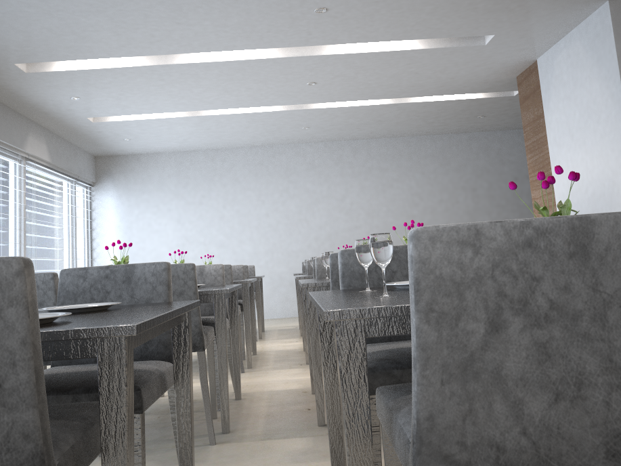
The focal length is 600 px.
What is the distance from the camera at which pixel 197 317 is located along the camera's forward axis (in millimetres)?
2616

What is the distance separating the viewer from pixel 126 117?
22.1 ft

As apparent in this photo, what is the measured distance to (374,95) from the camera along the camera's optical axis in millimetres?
6454

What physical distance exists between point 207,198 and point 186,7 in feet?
16.1

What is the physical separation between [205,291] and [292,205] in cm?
602

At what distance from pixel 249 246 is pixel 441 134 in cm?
330

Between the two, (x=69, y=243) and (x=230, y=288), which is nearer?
(x=230, y=288)

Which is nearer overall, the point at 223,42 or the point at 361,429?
the point at 361,429

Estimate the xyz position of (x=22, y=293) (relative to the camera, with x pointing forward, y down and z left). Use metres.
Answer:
(0.92, 0.09, 0.44)

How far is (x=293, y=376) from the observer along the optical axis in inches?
158

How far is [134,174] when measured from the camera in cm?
866

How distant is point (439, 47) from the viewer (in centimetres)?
511

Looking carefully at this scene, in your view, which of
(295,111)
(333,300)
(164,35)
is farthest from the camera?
(295,111)

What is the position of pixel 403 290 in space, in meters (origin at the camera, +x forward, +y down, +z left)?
(1.57, 0.15, -0.24)

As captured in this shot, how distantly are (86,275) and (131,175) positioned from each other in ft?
23.0

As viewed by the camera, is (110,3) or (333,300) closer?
(333,300)

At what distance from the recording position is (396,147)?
8836 mm

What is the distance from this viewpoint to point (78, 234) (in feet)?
27.2

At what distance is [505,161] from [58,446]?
28.4ft

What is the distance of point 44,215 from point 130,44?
3.42 meters

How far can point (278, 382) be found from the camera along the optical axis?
3866 millimetres

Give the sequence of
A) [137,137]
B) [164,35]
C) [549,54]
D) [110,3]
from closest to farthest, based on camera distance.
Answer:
[110,3] < [164,35] < [549,54] < [137,137]

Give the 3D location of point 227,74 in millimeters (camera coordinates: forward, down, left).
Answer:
(5400, -1456, 768)
